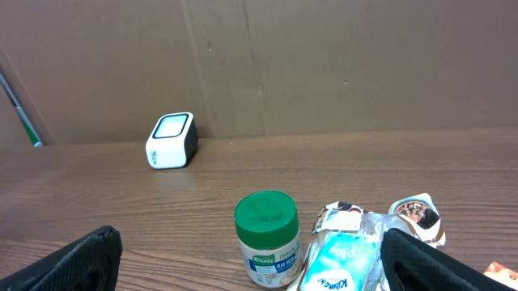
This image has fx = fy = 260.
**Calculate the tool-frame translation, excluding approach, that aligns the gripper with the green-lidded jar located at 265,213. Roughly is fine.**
You'd move 1 centimetre to the right and 10 centimetres down.

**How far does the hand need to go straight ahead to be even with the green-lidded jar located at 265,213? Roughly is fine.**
Looks like 14 centimetres.

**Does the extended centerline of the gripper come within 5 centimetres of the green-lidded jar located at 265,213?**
Nope.

